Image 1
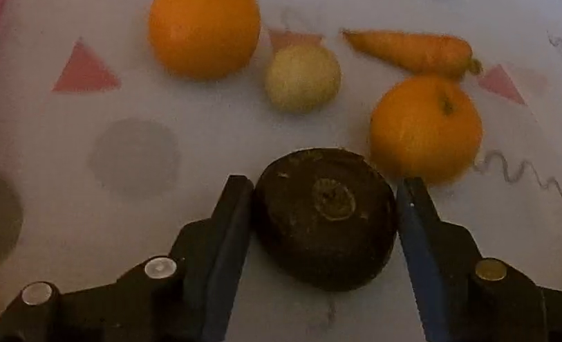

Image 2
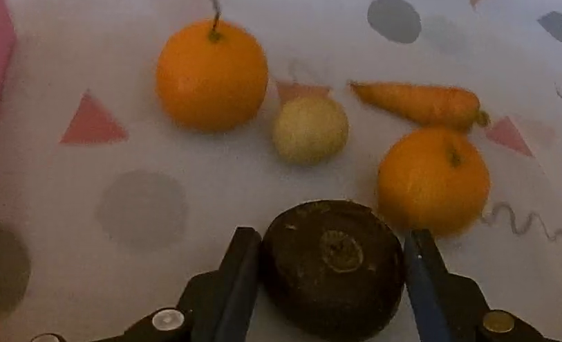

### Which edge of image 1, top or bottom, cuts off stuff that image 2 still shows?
top

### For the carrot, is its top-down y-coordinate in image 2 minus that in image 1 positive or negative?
positive

